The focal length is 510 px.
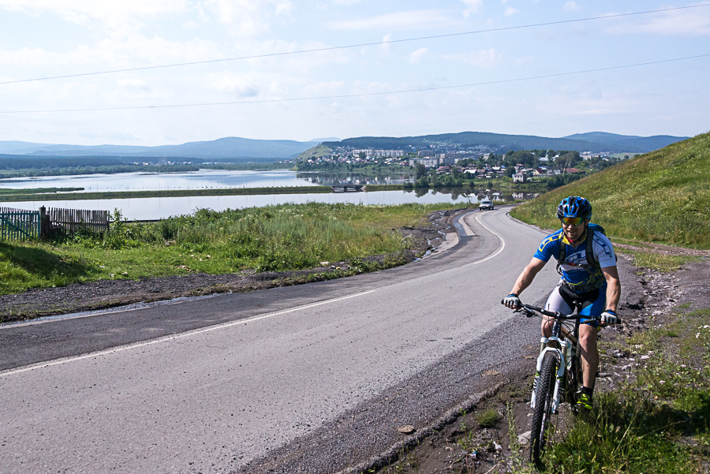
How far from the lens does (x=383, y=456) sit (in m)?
4.25

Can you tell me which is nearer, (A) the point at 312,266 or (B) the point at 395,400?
(B) the point at 395,400

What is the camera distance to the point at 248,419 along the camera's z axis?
4855mm

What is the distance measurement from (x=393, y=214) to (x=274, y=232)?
120 feet

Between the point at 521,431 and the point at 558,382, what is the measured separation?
33.0 inches

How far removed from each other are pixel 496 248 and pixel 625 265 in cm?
808

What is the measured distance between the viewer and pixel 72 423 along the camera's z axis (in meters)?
4.70

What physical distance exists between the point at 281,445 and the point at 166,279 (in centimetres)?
1065

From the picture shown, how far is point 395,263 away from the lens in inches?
747

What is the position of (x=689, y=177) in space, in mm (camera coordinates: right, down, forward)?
(27033, -4840, 41219)

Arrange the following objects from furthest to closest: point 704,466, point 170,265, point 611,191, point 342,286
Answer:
1. point 611,191
2. point 170,265
3. point 342,286
4. point 704,466

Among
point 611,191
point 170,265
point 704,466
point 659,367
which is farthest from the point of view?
point 611,191

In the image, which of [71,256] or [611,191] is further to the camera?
[611,191]

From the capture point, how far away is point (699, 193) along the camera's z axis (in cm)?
3316

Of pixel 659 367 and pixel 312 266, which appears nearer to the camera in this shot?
pixel 659 367

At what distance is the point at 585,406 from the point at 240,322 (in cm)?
589

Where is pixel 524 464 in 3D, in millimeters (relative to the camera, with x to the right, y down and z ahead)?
(1344, 1810, 4055)

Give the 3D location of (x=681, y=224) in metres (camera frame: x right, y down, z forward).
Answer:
(16.77, -0.65, 26.25)

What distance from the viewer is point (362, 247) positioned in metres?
23.8

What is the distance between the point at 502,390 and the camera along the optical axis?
18.9ft

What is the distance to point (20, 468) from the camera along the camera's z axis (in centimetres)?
393

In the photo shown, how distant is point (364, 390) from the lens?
5660 mm

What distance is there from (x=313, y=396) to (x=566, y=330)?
265 centimetres
